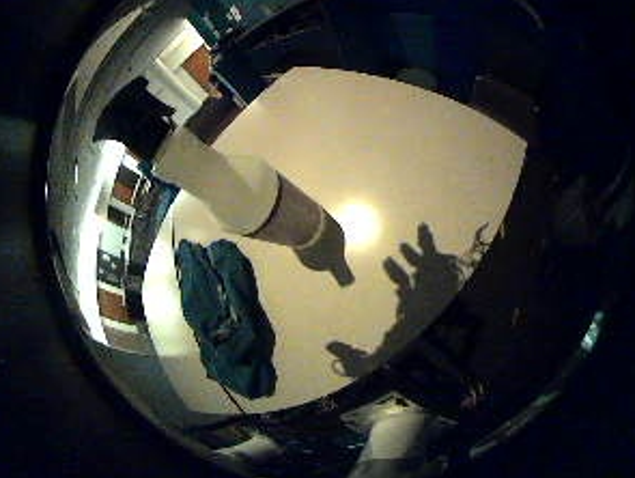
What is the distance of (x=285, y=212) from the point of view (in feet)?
0.524

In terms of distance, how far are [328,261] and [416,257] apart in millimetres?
120

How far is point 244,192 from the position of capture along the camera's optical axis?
4.74 inches

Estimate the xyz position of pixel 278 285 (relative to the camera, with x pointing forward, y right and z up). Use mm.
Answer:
(270, -64, -77)

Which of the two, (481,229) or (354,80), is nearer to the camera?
(481,229)

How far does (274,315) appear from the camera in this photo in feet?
0.870

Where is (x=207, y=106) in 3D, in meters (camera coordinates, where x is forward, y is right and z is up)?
(2.993, -3.221, 3.285)

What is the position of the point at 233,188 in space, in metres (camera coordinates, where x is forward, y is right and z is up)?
(0.115, -0.066, 0.035)

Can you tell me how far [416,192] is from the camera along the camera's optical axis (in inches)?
7.61

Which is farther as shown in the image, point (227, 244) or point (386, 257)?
point (227, 244)

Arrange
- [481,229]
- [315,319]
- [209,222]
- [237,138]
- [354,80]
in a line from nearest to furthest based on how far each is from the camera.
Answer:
[481,229]
[315,319]
[354,80]
[209,222]
[237,138]

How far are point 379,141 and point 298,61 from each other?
156.3 cm

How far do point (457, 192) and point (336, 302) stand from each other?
226 millimetres

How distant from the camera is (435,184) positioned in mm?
181

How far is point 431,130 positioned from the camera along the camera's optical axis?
18.7 centimetres

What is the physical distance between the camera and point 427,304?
17.1 cm

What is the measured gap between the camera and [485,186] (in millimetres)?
144

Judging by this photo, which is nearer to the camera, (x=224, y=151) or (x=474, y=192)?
(x=474, y=192)

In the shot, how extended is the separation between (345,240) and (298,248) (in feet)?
0.237

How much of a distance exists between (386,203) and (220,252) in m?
0.317

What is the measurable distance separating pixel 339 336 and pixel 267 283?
14.2cm

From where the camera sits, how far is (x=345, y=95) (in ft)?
0.928

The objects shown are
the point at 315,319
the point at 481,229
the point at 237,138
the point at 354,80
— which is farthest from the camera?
the point at 237,138
